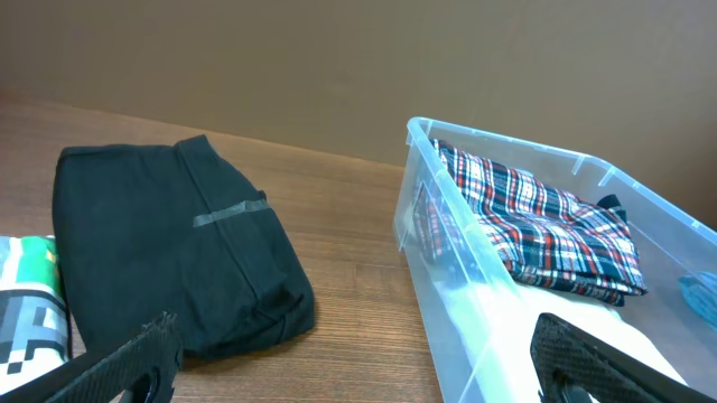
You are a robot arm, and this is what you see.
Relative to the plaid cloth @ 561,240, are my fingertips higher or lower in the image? lower
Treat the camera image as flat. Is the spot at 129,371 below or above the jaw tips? below
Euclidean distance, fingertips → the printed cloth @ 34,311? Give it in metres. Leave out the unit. 0.248
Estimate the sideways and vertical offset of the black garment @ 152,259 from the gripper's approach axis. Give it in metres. left: 0.157; down: 0.088
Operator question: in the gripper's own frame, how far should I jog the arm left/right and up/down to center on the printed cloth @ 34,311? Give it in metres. left: 0.207; down: 0.091
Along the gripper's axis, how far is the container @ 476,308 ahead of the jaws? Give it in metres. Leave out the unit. 0.103
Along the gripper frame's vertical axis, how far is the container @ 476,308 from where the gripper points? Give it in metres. down: 0.086
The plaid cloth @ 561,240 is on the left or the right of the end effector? right
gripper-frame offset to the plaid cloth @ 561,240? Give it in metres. right: 0.193; down: 0.112; forward: 0.224
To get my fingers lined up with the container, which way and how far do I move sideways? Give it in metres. right: 0.073
